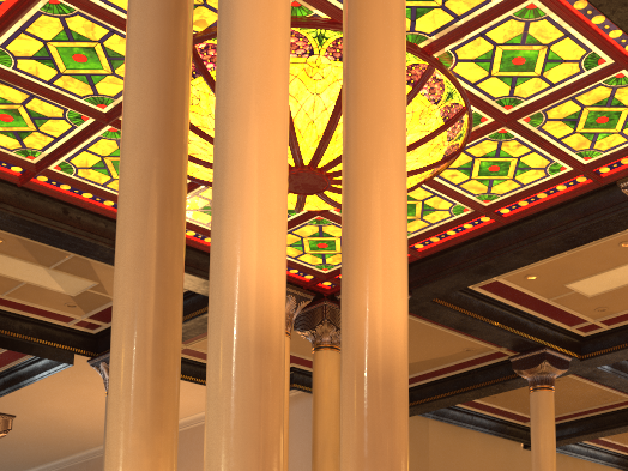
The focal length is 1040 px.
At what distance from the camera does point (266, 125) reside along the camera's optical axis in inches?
202

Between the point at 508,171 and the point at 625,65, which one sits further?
the point at 508,171

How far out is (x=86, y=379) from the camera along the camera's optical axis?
1749 cm

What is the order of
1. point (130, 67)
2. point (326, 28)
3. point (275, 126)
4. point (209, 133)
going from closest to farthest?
1. point (275, 126)
2. point (130, 67)
3. point (326, 28)
4. point (209, 133)

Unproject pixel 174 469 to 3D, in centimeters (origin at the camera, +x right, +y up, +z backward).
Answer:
(-70, -115, -518)

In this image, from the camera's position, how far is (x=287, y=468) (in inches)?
470

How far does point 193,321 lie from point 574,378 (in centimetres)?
660

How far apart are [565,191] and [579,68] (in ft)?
7.04

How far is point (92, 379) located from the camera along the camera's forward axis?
17.5 m

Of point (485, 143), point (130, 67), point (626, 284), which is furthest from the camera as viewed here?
point (626, 284)

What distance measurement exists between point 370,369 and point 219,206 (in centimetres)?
106

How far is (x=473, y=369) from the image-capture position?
1638 centimetres

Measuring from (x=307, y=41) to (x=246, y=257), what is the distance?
13.4 ft

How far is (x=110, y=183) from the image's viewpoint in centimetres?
1111

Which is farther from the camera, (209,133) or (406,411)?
(209,133)

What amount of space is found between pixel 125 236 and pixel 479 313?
868cm

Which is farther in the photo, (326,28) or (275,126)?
(326,28)

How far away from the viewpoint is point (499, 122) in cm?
983

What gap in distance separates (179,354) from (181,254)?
0.54 metres

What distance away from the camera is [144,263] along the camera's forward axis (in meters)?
5.50

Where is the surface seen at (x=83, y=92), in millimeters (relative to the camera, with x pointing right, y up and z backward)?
(-1955, 1139, -9661)

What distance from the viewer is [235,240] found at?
4885 mm

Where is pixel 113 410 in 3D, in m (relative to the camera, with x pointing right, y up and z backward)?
(-0.99, -0.86, -5.23)
